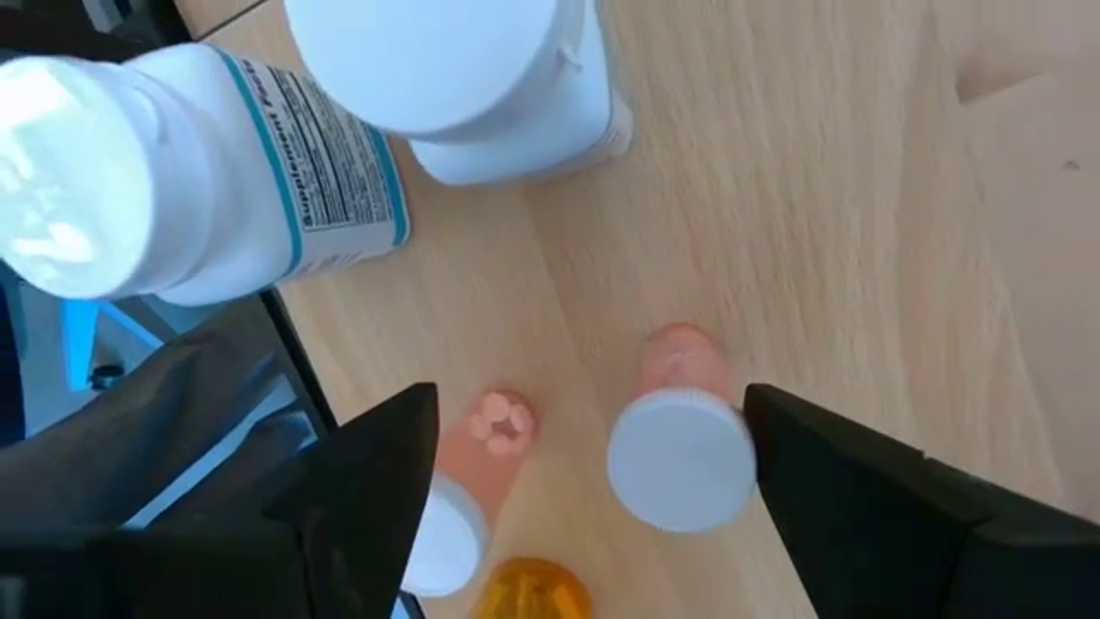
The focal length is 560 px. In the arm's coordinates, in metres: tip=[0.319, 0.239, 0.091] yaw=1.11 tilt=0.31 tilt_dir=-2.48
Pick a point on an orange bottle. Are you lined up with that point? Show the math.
Orange bottle: pixel (681, 454)
Where the gripper would land: (636, 330)
Error right in the picture ~ 0.016 m
Error up in the picture ~ -0.007 m
Picture right, in the arm's axes = (cos(yaw), sin(yaw)) = (cos(1.11), sin(1.11)) = (0.445, 0.896)
Picture up, in the arm's axes = (-sin(yaw), cos(yaw)) = (-0.896, 0.445)
Move = error right * picture right + error up * picture up = 0.016 * (0.445, 0.896) + (-0.007) * (-0.896, 0.445) = (0.013, 0.011) m
Goal = tip + move = (0.319, 0.239) + (0.013, 0.011) = (0.332, 0.250) m
Distance to move = sqrt(0.013**2 + 0.011**2) = 0.017 m
Lined up (within 0.02 m)? 0.017 < 0.02, so yes
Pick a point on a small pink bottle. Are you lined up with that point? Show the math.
Small pink bottle: pixel (487, 444)
Where the gripper would land: (636, 330)
Error right in the picture ~ -0.040 m
Error up in the picture ~ -0.034 m
Picture right, in the arm's axes = (cos(yaw), sin(yaw)) = (cos(1.11), sin(1.11)) = (0.445, 0.896)
Picture up, in the arm's axes = (-sin(yaw), cos(yaw)) = (-0.896, 0.445)
Move = error right * picture right + error up * picture up = -0.040 * (0.445, 0.896) + (-0.034) * (-0.896, 0.445) = (0.013, -0.051) m
Goal = tip + move = (0.319, 0.239) + (0.013, -0.051) = (0.332, 0.188) m
Distance to move = sqrt(0.013**2 + (-0.051)**2) = 0.053 m
Lined up (within 0.02 m)? 0.053 >= 0.02, so no
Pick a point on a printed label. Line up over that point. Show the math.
Printed label: pixel (330, 157)
Where the gripper would land: (636, 330)
Error right in the picture ~ -0.070 m
Error up in the picture ~ 0.047 m
Picture right, in the arm's axes = (cos(yaw), sin(yaw)) = (cos(1.11), sin(1.11)) = (0.445, 0.896)
Picture up, in the arm's axes = (-sin(yaw), cos(yaw)) = (-0.896, 0.445)
Move = error right * picture right + error up * picture up = -0.070 * (0.445, 0.896) + 0.047 * (-0.896, 0.445) = (-0.073, -0.042) m
Goal = tip + move = (0.319, 0.239) + (-0.073, -0.042) = (0.246, 0.197) m
Distance to move = sqrt((-0.073)**2 + (-0.042)**2) = 0.084 m
Lined up to begin with (within 0.02 m)? 0.084 >= 0.02, so no
